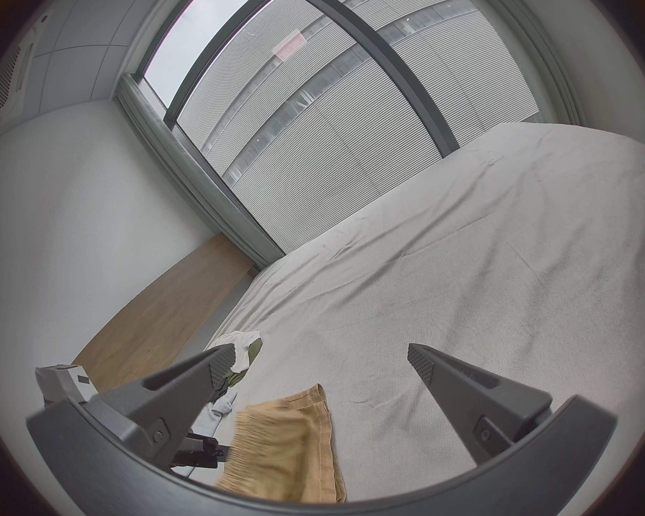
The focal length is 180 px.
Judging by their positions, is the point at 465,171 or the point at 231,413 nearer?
the point at 231,413

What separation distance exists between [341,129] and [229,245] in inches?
46.71

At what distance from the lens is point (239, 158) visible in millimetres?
1186

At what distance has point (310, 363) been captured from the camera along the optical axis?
1.157ft

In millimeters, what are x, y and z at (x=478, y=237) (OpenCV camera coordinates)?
(308, -39, 294)

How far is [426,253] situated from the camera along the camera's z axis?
0.377 metres

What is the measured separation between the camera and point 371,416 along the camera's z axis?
193 mm

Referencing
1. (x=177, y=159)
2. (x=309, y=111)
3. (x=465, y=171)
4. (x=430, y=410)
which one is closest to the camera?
(x=430, y=410)

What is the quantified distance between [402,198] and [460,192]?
0.294 metres

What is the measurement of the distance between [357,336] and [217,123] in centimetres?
161.4

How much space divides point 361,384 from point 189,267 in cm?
126.8

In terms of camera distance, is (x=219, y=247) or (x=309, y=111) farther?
(x=219, y=247)

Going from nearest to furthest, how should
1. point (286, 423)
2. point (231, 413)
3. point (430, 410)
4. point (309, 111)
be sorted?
point (430, 410) → point (286, 423) → point (231, 413) → point (309, 111)

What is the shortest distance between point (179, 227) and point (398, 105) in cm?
170.4

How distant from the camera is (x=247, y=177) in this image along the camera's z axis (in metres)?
1.249

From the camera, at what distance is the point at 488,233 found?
0.281 meters

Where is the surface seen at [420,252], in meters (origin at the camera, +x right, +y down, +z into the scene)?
(0.224, -0.012, 0.394)

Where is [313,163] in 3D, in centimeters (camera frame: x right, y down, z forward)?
(-5.8, -60.3, 109.9)

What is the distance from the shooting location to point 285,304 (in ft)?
2.178

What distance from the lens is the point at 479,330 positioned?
0.608ft

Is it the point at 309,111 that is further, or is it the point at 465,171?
the point at 309,111

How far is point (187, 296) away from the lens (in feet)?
3.199

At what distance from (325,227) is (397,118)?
83.7 centimetres
